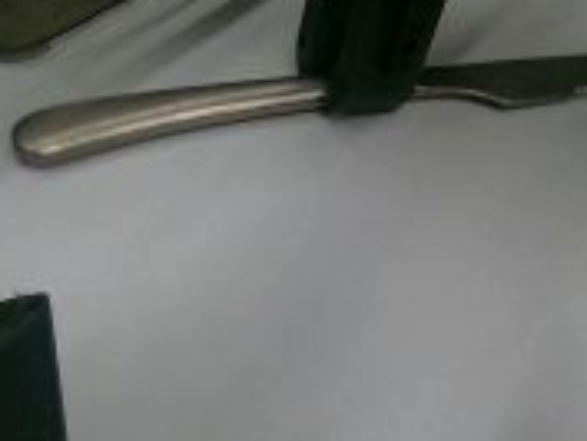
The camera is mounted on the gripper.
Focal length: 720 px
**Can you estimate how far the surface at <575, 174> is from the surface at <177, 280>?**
Around 11.7 cm, point to point.

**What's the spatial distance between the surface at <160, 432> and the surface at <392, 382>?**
Approximately 4.9 cm.

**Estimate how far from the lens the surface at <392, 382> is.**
It's roughly 15.1 cm from the lens.

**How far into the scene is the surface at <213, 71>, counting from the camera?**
Close to 22.3 cm.

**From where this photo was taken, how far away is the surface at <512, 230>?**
Around 18.5 cm.

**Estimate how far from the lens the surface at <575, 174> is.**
Looks like 20.3 cm.

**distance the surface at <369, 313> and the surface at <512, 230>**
Approximately 4.9 cm.

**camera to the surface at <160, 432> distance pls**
That's 14.0 cm.

